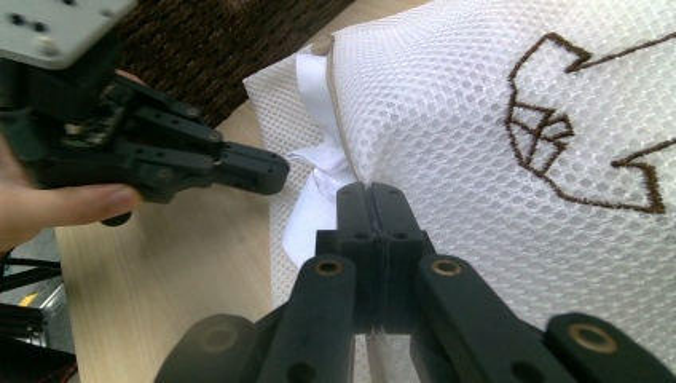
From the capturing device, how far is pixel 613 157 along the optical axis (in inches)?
3.55

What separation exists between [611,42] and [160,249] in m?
0.285

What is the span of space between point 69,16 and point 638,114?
0.198 metres

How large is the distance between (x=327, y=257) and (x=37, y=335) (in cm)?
170.4

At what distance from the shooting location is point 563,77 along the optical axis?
0.096 meters

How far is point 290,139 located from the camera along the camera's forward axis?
0.229 metres

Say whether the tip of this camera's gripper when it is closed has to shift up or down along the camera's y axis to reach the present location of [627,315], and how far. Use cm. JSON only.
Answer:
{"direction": "down", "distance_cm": 2.7}

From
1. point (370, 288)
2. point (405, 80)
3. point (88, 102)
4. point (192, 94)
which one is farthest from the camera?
point (192, 94)

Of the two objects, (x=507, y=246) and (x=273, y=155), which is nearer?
(x=507, y=246)

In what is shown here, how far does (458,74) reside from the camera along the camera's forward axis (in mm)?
112

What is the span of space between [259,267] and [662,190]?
0.631 ft

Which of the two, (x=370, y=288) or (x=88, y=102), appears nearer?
(x=370, y=288)

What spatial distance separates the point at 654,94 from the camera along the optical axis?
8.7cm

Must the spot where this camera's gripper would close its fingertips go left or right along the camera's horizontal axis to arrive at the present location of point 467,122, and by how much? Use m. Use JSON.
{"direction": "right", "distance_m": 0.032}

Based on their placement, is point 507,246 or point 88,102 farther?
point 88,102

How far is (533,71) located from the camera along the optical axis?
9.9 centimetres

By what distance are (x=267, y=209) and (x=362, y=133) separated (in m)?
0.127

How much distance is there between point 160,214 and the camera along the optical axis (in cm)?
28.4

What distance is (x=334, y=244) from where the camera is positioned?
0.083 metres

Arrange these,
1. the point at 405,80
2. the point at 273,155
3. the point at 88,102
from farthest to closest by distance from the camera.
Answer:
the point at 273,155 > the point at 88,102 > the point at 405,80

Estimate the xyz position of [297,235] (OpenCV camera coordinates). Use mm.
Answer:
(-23, 25, 199)

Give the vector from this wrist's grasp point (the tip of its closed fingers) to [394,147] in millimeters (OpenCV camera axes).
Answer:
(11, -21, 6)

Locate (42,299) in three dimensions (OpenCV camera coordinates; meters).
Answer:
(-1.164, 0.427, 1.356)

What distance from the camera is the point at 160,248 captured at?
0.266 m

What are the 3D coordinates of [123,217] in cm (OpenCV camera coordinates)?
(-15.9, 2.0, 25.6)

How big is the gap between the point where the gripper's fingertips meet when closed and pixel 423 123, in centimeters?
3.4

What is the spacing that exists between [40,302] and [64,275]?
4.734ft
